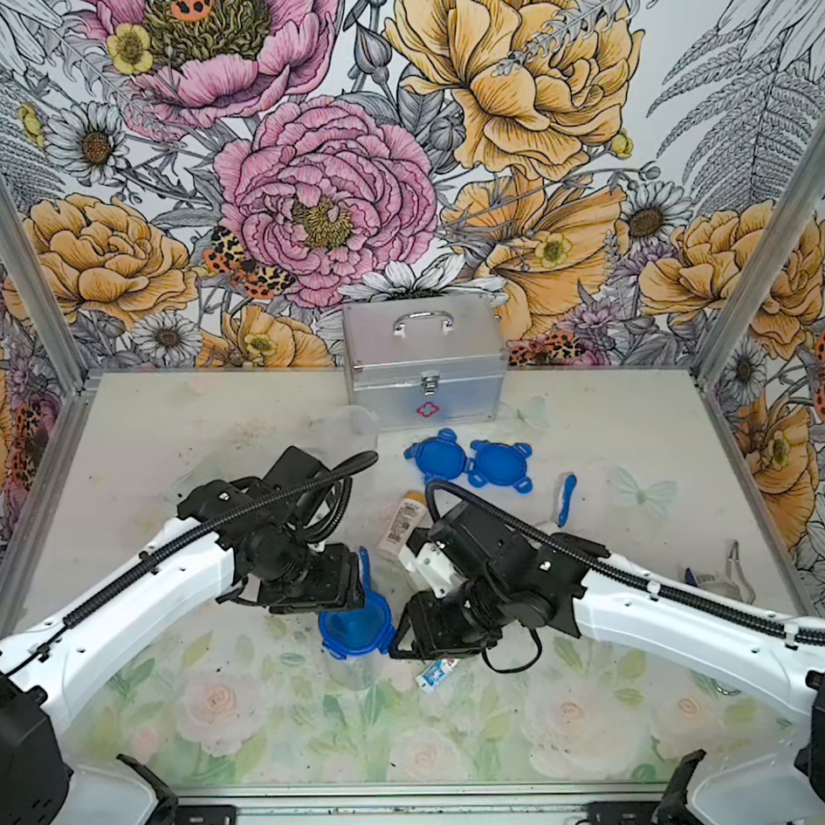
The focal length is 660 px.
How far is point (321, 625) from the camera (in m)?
0.772
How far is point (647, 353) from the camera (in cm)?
126.3
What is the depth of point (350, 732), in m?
0.832
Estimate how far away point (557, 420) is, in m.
1.187
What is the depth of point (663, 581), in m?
0.537
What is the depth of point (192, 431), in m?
1.160
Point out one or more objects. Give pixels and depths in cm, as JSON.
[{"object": "blue toothbrush near lid", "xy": [569, 484], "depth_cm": 107.4}, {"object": "blue lid", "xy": [494, 463], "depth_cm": 110.1}]
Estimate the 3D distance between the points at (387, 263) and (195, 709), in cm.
72.6
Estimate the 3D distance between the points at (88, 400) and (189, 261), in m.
0.340
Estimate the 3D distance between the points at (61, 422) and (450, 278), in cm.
75.4
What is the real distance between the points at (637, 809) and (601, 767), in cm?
5.6
